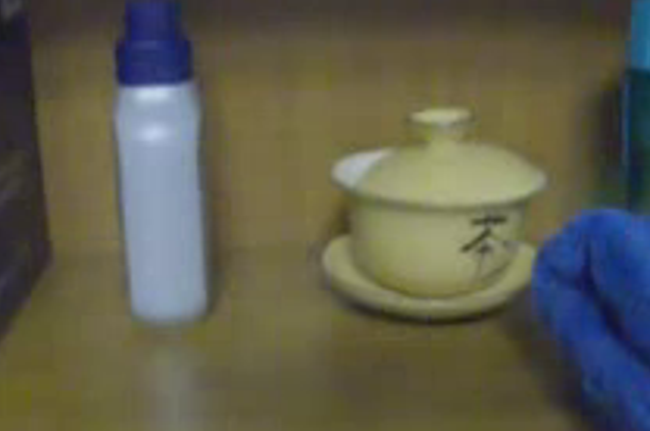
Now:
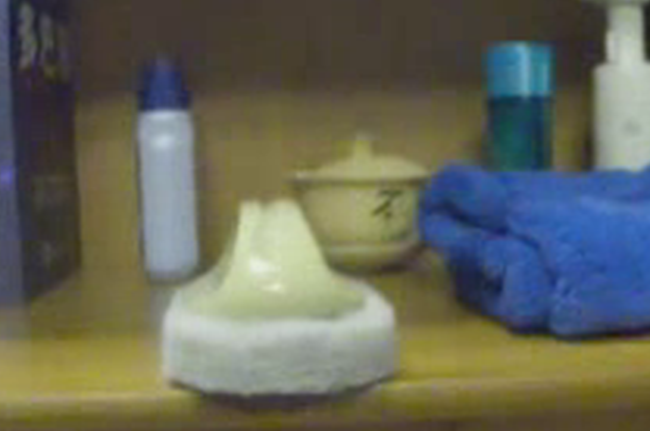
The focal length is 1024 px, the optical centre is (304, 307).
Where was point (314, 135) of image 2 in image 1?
[372, 90]
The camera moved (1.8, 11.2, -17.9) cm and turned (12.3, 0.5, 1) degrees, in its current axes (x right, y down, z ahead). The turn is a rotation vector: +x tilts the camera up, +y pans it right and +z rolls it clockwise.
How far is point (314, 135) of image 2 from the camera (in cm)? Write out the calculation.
In image 1: (372, 90)
Lens distortion: too large to triangulate
Depth ≈ 64.9 cm
